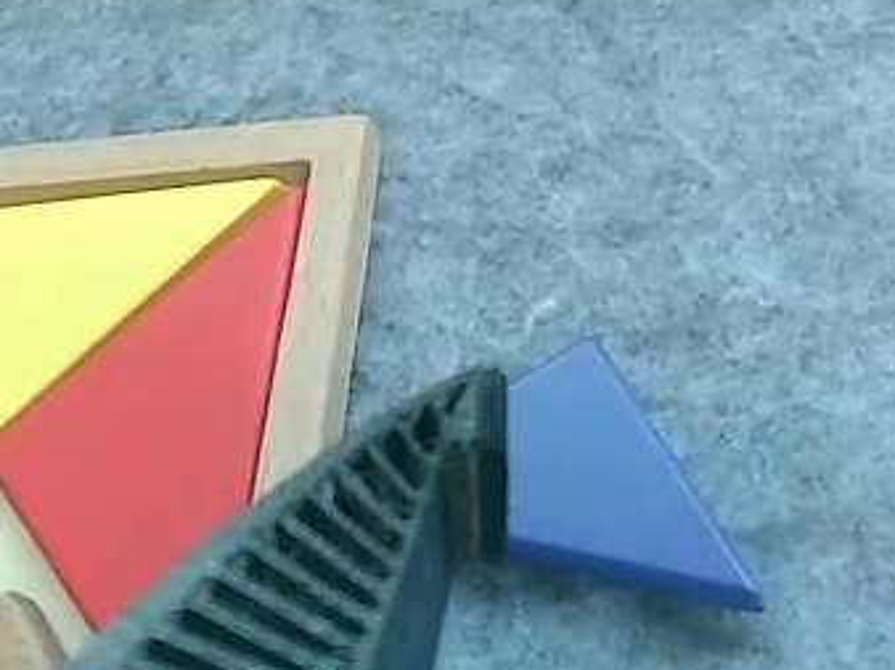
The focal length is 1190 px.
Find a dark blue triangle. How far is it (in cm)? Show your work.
Pixel: (605, 483)
Edge pixels: (530, 560), (678, 467)
Span in pixels = √((678 − 530)² + (560 − 467)²) = 175 px
Actual span ≈ 2.5 cm
Distance from the camera = focal length × actual span / span in pixels = 1190 × 2.5 / 175 = 17.0 cm
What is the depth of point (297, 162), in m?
0.216
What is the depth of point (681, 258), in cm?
20.0
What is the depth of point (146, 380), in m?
0.196
